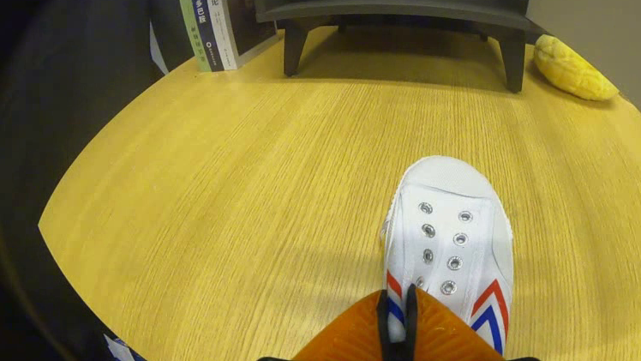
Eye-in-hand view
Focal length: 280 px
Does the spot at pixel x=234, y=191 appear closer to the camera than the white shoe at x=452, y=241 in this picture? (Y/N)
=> N
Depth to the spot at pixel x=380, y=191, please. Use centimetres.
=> 22.4 centimetres from the camera.
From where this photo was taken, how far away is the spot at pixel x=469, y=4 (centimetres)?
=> The camera is 25.2 centimetres from the spot at pixel x=469, y=4.
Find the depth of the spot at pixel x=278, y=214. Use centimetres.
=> The camera is 23.0 centimetres from the spot at pixel x=278, y=214.
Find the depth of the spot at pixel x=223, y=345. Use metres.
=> About 0.169 metres.
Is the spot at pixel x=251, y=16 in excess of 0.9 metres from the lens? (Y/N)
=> N
